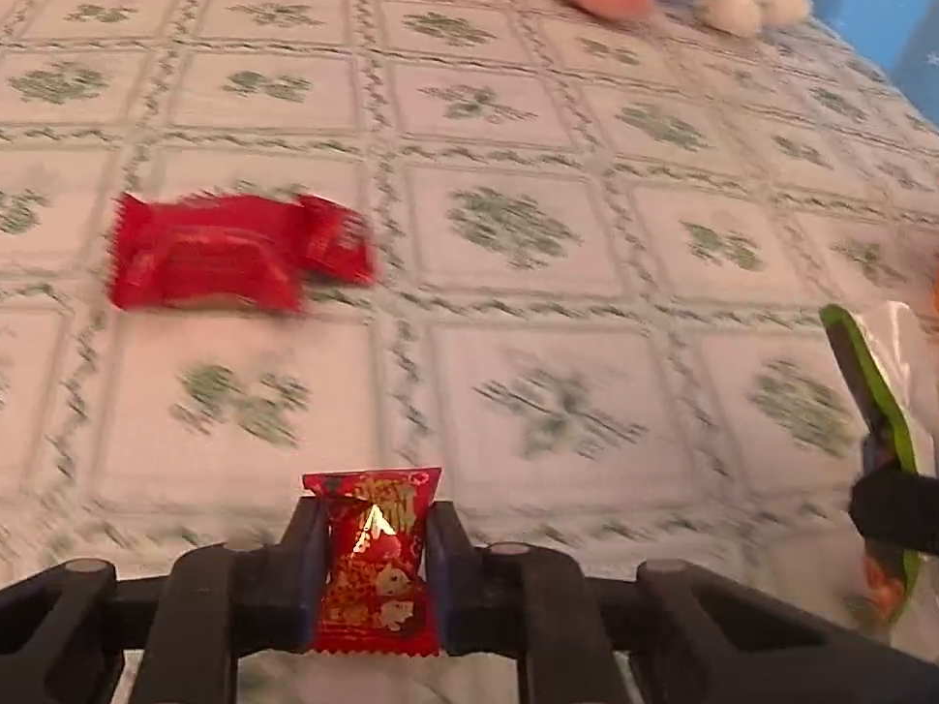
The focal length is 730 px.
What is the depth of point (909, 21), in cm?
66.4
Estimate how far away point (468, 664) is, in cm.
17.0
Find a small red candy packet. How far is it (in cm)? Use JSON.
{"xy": [373, 562], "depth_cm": 13.4}
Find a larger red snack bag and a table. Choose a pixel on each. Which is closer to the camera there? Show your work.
Larger red snack bag: pixel (230, 252), depth ≈ 21.8 cm
Table: pixel (245, 97), depth ≈ 31.7 cm
Compare the depths: 21.8 < 31.7
Closer: larger red snack bag
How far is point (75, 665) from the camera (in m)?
0.073
